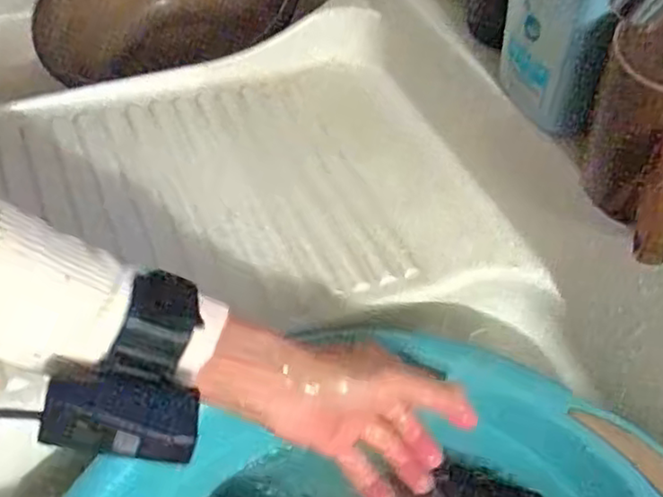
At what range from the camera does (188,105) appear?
2.074 ft

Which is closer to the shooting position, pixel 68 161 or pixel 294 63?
pixel 68 161

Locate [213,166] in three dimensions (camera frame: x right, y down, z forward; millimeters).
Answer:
(-104, -74, 595)

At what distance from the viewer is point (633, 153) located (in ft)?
1.373

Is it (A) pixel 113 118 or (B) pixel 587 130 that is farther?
(A) pixel 113 118

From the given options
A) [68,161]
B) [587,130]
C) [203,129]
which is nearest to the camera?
[587,130]

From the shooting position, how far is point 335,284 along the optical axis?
1.685 feet

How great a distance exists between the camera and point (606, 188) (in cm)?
44.2

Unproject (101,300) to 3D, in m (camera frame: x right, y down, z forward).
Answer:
(-0.112, 0.024, 0.331)

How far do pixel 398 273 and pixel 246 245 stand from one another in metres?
0.121

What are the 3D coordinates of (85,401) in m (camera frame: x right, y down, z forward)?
(-0.112, 0.069, 0.314)

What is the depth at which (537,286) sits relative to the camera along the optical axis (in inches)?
20.52

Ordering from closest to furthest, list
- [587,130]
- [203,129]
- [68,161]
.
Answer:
[587,130], [68,161], [203,129]

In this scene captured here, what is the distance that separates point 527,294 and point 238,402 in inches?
10.29

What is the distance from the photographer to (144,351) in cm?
33.8

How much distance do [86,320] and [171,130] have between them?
1.033ft

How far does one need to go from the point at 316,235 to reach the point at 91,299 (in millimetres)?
245

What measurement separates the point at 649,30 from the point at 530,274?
204 millimetres

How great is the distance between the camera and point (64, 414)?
12.28 inches

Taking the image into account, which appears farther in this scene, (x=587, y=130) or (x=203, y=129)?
(x=203, y=129)

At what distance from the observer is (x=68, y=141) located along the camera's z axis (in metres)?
0.563

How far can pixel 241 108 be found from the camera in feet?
2.125

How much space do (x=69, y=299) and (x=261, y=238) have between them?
225mm
